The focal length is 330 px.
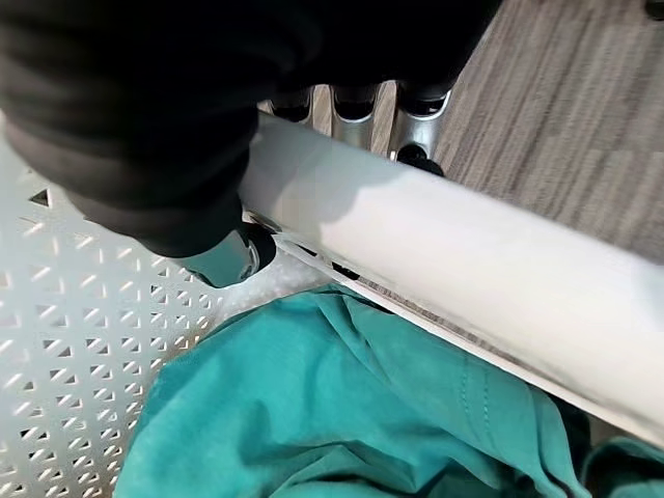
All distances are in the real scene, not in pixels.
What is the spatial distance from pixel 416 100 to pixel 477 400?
0.11 metres

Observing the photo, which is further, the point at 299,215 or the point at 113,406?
the point at 113,406

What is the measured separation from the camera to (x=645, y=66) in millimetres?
593

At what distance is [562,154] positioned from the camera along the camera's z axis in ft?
2.22

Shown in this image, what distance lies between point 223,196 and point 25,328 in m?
0.13

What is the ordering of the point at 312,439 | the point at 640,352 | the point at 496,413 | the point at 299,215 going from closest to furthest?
1. the point at 640,352
2. the point at 299,215
3. the point at 496,413
4. the point at 312,439

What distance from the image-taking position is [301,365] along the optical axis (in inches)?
6.37

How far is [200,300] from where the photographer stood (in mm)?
201

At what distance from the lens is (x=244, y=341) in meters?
0.17

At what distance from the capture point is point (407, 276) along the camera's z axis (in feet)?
0.26

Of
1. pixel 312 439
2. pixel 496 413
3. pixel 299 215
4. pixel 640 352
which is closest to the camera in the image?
pixel 640 352

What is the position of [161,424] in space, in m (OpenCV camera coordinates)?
(-0.074, 0.077, 0.158)

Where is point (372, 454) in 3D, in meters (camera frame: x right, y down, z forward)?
(0.025, 0.083, 0.142)

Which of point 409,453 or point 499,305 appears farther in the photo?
point 409,453

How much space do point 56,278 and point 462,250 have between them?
0.15m

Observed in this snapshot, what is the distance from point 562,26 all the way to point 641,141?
0.36 metres

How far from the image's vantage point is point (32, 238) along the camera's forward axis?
11.9 centimetres

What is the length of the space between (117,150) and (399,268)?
60 millimetres

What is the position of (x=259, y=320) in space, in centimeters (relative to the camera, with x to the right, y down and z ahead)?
(-3.0, 3.0, 17.5)

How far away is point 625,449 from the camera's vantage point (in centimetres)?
10.5

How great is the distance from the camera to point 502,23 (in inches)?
34.07

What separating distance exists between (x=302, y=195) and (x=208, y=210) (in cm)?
2.6

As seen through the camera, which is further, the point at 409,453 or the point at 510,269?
the point at 409,453
